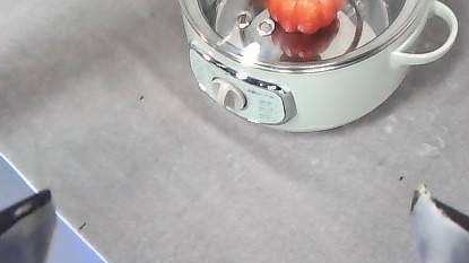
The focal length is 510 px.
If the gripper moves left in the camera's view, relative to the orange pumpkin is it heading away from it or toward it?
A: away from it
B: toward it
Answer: A
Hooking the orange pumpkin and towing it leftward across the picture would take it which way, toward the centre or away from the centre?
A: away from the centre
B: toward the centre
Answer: B
